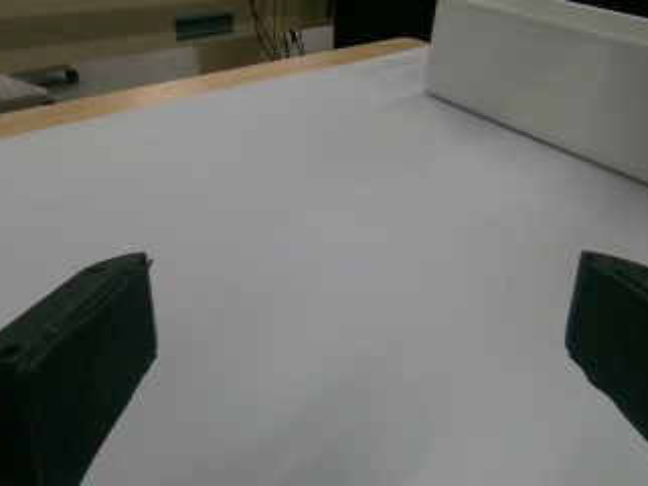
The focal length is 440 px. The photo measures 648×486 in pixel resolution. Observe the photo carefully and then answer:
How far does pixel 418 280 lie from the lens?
0.243 metres

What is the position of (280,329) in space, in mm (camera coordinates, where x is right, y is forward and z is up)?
(-21, 210, -41)

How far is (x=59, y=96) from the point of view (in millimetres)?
1726

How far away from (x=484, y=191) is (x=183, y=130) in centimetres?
24.1

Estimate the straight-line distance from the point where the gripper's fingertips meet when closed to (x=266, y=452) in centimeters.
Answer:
9.1

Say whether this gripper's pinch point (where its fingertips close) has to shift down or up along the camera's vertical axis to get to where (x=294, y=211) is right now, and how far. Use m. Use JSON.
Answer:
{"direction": "up", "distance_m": 0.028}

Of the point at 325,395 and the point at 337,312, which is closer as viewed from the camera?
the point at 325,395

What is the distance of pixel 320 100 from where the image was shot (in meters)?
0.425

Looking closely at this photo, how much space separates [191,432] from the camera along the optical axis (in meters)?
0.167

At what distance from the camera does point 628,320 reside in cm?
7.8

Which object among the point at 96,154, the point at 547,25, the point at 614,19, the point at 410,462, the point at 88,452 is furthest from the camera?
the point at 614,19

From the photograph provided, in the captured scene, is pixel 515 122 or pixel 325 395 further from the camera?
pixel 515 122

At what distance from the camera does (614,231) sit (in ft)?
0.969

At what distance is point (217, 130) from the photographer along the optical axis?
362 millimetres

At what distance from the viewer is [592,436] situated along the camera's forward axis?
0.181 meters

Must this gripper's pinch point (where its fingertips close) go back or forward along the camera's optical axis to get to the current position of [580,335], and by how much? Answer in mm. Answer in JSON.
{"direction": "back", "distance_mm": 24}

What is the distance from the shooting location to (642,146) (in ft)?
1.094

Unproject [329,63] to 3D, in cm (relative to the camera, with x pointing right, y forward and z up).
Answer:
(0.6, 55.5, 22.6)

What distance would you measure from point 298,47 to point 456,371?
1.699 m

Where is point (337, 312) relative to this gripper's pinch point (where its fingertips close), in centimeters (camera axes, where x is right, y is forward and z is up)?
(-0.1, 10.6, -2.7)

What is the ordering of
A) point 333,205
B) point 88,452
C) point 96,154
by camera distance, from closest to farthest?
point 88,452
point 333,205
point 96,154

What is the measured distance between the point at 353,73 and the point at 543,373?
38.6 cm

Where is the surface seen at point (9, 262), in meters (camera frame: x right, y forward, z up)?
(-0.167, 0.227, -0.010)

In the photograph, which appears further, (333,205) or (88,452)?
(333,205)

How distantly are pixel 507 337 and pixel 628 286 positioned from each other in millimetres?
150

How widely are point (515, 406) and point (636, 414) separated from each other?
0.121 m

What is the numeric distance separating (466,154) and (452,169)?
1.18 inches
